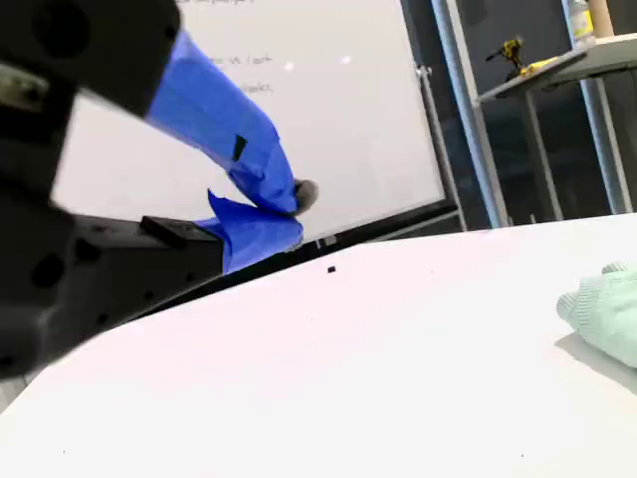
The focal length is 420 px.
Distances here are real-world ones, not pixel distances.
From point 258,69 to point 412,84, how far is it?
440 millimetres

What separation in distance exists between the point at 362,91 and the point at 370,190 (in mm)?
285

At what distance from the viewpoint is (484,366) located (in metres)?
0.21

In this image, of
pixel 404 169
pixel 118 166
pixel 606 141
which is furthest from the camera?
pixel 606 141

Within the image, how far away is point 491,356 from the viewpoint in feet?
0.74

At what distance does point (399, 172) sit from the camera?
3.886ft

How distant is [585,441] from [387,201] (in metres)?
1.04

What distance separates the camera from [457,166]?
1.83 m

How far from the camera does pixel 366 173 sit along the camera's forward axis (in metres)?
1.14

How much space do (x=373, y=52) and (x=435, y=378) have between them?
1102 millimetres

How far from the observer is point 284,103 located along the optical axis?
1.03 meters

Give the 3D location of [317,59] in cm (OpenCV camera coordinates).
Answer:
(-5.8, -46.6, 106.5)

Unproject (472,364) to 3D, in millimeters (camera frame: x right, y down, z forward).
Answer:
(66, 74, 219)

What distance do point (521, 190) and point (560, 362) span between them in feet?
5.69

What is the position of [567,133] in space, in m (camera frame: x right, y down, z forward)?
(0.879, -0.415, 1.693)

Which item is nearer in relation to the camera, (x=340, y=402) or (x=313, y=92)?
(x=340, y=402)

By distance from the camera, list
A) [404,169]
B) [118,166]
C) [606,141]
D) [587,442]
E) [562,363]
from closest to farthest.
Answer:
[587,442]
[562,363]
[118,166]
[404,169]
[606,141]

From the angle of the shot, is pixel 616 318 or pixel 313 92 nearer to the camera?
pixel 616 318

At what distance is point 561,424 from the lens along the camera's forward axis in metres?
0.15

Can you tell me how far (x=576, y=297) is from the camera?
0.22m

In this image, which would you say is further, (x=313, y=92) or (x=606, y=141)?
(x=606, y=141)

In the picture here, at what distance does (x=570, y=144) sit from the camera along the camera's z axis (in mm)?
1696

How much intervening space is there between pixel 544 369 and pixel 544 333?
0.04 metres
